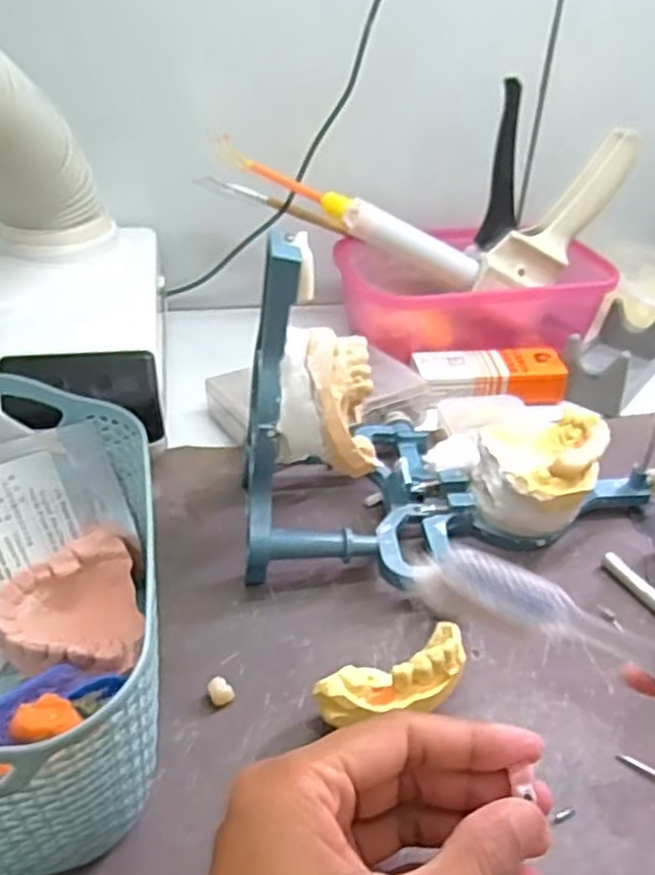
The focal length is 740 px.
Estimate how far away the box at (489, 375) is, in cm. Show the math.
Endpoints: (417, 373), (568, 373)
Physical size ≈ 10.1 cm
Apparent size = 568 − 417 = 151 px
Distance from the camera = focal length × physical size / apparent size = 740 × 10.1 / 151 = 49.5 cm
